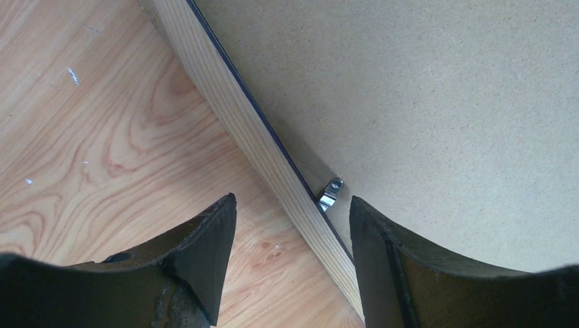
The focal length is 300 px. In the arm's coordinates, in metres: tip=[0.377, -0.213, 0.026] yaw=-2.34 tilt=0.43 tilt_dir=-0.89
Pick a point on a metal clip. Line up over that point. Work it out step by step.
Metal clip: pixel (328, 197)
Going straight down, the gripper lands at: (291, 189)
Gap right in the picture ≈ 0.021 m
Gap up in the picture ≈ -0.006 m
Picture right, in the arm's axes = (cos(yaw), sin(yaw)) = (cos(-2.34), sin(-2.34)) = (-0.696, -0.718)
Picture up, in the arm's axes = (-sin(yaw), cos(yaw)) = (0.718, -0.696)
Move = gap right × picture right + gap up × picture up = 0.021 × (-0.696, -0.718) + (-0.006) × (0.718, -0.696) = (-0.019, -0.011) m
Target = tip + move = (0.377, -0.213) + (-0.019, -0.011) = (0.358, -0.224) m
Distance to move = √((-0.019)² + (-0.011)²) = 0.022 m
Already lined up (within 0.02 m)? 0.022 ≥ 0.02, so no
